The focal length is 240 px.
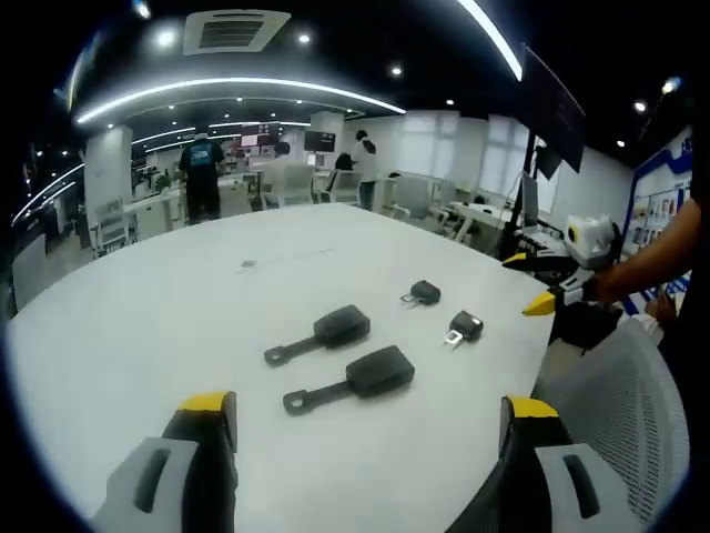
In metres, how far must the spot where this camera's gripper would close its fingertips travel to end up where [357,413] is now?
0.137

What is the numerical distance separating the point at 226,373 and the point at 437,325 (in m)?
0.327

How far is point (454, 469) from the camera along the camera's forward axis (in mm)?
170

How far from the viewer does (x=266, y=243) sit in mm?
630

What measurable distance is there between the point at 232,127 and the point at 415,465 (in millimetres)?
6066

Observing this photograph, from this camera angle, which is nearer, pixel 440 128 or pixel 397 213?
pixel 397 213

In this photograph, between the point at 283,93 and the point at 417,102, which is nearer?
the point at 283,93

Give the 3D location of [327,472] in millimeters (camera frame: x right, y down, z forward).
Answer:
(-35, 170, 164)

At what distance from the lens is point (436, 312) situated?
418mm

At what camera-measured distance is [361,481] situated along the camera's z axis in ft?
0.522

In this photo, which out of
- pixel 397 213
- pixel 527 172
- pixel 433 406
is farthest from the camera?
pixel 397 213

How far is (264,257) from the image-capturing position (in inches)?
21.47

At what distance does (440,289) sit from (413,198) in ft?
9.013

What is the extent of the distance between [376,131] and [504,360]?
256.59 inches

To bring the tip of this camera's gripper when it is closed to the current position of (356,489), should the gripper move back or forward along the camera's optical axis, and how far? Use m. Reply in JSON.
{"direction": "forward", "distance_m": 0.036}

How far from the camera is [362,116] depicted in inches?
204.50

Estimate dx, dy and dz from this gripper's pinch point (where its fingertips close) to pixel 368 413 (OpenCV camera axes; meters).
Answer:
(0.000, 0.079, 0.113)

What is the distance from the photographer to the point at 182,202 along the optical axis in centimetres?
190.9

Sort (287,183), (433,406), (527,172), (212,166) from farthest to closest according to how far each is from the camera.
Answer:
(287,183) > (212,166) > (527,172) > (433,406)

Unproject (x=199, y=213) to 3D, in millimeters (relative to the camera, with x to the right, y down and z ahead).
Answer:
(-1775, -776, 1961)

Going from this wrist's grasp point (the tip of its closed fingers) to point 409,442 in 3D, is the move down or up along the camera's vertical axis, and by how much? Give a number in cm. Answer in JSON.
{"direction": "down", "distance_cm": 10.1}

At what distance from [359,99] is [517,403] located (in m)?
5.833

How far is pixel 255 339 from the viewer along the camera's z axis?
0.993 feet

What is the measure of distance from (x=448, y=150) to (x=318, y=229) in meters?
4.767

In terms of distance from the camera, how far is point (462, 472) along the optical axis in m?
0.165

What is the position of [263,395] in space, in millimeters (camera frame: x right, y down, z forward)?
(-115, 123, 227)

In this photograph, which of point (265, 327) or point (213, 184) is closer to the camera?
point (265, 327)
